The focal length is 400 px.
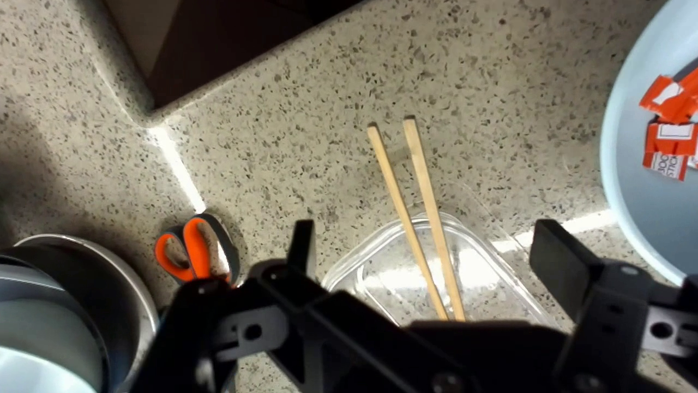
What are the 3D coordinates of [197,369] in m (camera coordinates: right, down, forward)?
(-0.031, 0.035, 0.081)

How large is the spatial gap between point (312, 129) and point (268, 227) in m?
0.09

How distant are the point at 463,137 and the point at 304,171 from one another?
0.12 meters

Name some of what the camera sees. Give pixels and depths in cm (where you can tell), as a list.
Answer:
- bench (305,164): 31.2 cm
- clear plastic container (393,281)

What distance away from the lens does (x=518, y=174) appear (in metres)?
0.28

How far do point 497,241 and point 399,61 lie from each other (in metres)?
0.15

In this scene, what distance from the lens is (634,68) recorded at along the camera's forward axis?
0.18m

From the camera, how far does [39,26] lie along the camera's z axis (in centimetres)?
32.9

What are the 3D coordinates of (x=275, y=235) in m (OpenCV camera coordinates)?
(-0.064, 0.032, 0.336)

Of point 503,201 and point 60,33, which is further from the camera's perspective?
point 60,33

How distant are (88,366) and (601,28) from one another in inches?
17.07

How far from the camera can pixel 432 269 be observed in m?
0.31

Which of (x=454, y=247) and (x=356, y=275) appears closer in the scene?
(x=454, y=247)

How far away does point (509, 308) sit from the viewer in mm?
310

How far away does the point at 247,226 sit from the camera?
34.0 cm

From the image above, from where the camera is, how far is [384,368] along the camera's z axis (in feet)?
0.24

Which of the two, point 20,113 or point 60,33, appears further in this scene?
point 20,113

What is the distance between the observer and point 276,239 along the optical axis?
33.7cm
